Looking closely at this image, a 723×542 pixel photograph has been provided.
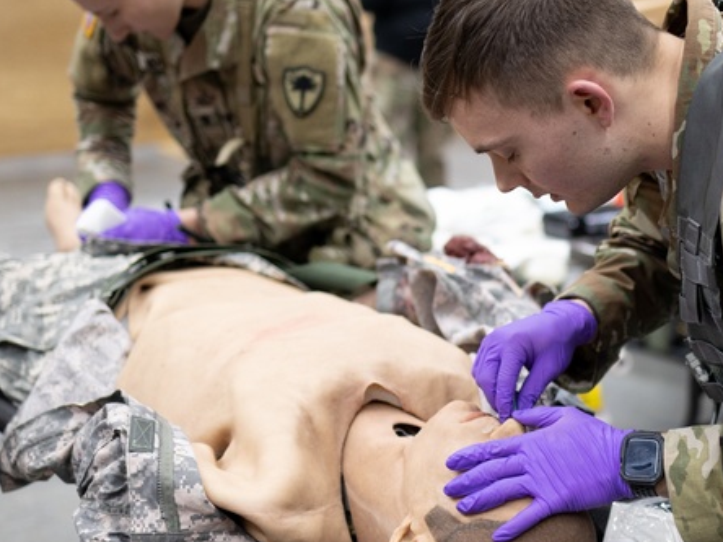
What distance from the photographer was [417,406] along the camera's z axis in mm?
1967

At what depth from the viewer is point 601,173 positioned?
57.6 inches

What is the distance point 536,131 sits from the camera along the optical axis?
4.71 ft

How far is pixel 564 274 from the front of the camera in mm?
3607

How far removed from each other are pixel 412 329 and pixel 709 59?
0.83 metres

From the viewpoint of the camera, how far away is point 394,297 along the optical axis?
98.0 inches

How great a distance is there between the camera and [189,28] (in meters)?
2.72

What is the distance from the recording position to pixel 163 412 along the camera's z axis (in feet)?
6.82

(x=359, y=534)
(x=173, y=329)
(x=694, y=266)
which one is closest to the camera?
(x=694, y=266)

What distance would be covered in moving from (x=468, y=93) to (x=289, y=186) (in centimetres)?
126

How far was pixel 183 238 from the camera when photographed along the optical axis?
112 inches

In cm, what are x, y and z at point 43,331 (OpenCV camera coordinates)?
(-53, 10, 241)

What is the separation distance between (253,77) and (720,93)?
146 cm

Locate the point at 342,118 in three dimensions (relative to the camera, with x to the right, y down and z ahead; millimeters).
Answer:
(-33, -286, 2647)

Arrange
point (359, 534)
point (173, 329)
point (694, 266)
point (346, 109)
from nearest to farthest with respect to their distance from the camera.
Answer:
1. point (694, 266)
2. point (359, 534)
3. point (173, 329)
4. point (346, 109)

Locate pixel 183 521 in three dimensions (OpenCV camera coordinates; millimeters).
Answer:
(-209, 296, 1671)

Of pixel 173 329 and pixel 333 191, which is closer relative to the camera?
pixel 173 329

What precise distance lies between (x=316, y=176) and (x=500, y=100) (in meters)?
1.27

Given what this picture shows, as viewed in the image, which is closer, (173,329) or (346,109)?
(173,329)

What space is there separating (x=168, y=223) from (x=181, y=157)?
6.88m

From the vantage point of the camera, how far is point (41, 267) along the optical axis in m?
2.63

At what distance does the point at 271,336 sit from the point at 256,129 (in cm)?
80
